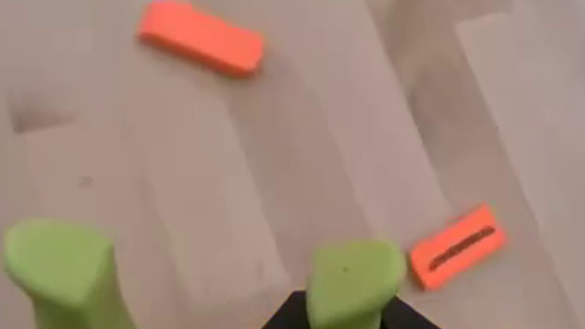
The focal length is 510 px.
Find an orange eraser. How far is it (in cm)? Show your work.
Pixel: (178, 28)
Endpoints: (144, 13), (260, 59)
Apparent size = √((260 − 144)² + (59 − 13)²) = 125 px
Actual size ≈ 5.8 cm
Depth = focal length × actual size ÷ apparent size = 510 × 5.8 ÷ 125 = 23.7 cm
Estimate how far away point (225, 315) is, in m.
0.22
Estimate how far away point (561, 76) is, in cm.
29.4
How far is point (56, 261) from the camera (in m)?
0.08
